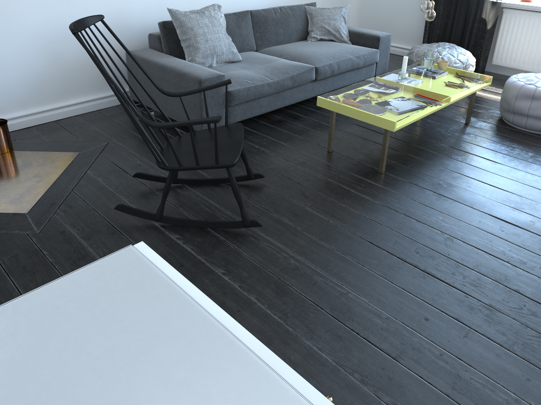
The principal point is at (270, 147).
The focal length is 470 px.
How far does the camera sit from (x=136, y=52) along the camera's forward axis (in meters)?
3.73

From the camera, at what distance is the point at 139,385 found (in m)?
8.82

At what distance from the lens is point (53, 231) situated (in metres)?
2.35

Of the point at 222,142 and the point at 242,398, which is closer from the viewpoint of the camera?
the point at 222,142

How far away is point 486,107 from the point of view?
4.15 m

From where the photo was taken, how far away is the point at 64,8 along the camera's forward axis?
347 cm

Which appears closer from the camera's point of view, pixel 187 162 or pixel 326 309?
pixel 326 309

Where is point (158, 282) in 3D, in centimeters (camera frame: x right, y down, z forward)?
(-235, 286, 978)

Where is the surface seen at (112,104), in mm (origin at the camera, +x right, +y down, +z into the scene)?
(-1348, -368, 3977)

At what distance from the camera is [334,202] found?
105 inches

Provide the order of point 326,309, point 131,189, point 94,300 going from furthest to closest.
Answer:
point 94,300 > point 131,189 > point 326,309

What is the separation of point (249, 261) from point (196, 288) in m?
1.23

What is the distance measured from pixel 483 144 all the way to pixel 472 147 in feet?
0.44

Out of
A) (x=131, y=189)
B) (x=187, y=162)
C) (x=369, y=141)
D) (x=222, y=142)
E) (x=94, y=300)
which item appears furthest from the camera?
(x=94, y=300)

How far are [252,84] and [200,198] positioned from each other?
114cm

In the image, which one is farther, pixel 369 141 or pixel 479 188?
pixel 369 141

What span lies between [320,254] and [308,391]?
58.6 inches

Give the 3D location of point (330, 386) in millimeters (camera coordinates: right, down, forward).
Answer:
(205, 820, 1593)

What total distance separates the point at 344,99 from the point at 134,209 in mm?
9554

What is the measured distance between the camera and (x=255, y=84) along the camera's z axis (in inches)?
138

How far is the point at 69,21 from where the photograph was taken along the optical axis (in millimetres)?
3527

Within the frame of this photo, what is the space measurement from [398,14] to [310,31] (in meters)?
1.57

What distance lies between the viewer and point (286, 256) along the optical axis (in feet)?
7.26
